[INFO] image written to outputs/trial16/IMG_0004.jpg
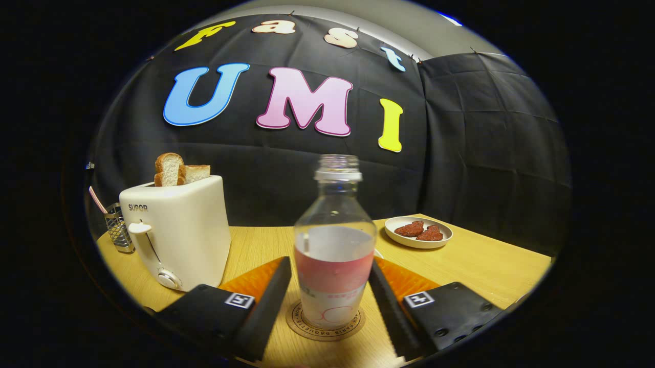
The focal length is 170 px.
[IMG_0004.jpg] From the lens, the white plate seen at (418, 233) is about 404 mm away.
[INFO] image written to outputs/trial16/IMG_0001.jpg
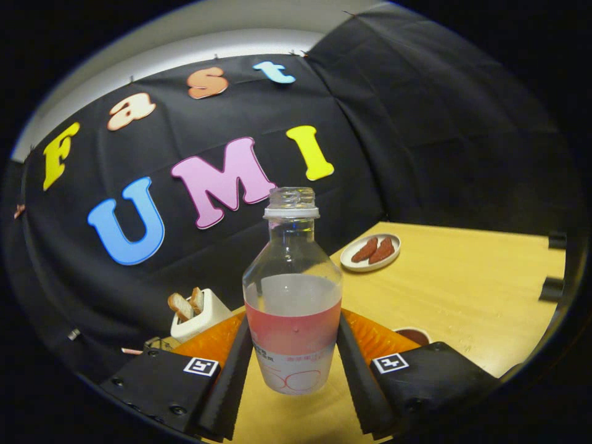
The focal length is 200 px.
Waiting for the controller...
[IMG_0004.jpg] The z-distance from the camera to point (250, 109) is 411 mm.
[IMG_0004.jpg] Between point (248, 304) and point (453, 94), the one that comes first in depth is point (248, 304).
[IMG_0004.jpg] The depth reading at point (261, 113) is 429 mm.
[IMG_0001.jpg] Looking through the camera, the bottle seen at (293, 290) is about 97 mm away.
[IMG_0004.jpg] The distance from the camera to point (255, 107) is 416 mm.
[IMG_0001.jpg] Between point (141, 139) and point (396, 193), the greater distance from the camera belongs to point (396, 193).
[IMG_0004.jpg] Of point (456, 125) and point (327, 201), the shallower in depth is point (327, 201).
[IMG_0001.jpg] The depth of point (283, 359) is 97 mm.
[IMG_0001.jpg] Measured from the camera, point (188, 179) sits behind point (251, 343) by 519 mm.
